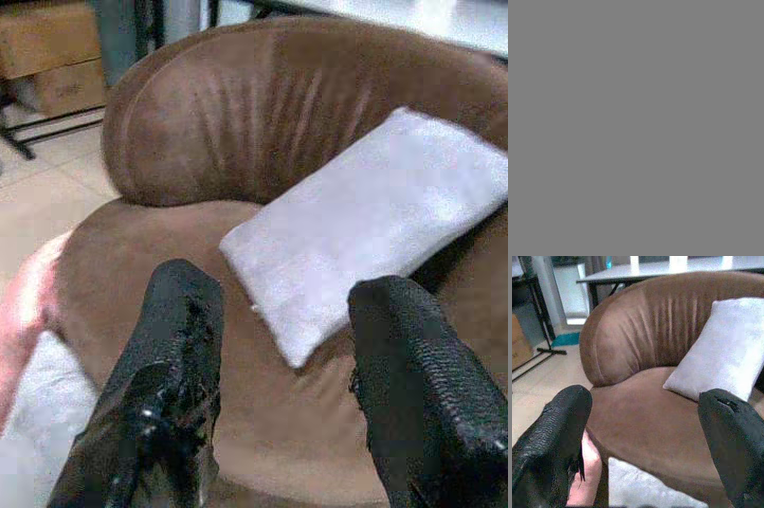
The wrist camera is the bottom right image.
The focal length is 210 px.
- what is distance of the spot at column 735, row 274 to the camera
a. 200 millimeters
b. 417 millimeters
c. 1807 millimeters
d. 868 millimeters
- d.
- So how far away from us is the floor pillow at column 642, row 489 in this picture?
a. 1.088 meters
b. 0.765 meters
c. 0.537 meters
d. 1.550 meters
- c.
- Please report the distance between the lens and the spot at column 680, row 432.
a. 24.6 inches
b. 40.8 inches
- a.
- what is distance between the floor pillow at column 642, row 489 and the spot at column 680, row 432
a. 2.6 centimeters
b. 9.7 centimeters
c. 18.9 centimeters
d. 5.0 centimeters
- c.
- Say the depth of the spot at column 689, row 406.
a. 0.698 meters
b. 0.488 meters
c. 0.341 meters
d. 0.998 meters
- a.
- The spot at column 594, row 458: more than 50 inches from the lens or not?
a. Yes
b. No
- b.
